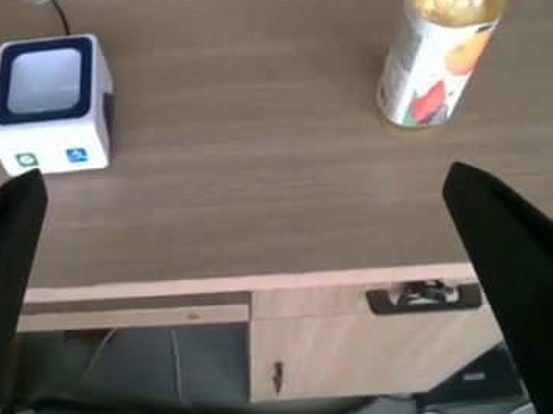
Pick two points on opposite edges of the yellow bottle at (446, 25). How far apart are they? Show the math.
Real size: about 6.6 cm
Edges: (403, 13), (490, 38)
Size in the image = sqrt((490 - 403)^2 + (38 - 13)^2) = 91 px
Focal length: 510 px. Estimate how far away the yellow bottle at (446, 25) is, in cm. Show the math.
Depth = focal length * real size / size in the image = 510 * 6.6 / 91 = 37.0 cm
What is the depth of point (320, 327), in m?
0.596
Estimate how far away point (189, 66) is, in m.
0.542
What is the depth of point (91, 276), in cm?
42.1
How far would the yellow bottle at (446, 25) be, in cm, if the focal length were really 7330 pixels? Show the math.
Depth = focal length * real size / size in the image = 7330 * 6.6 / 91 = 531.6 cm
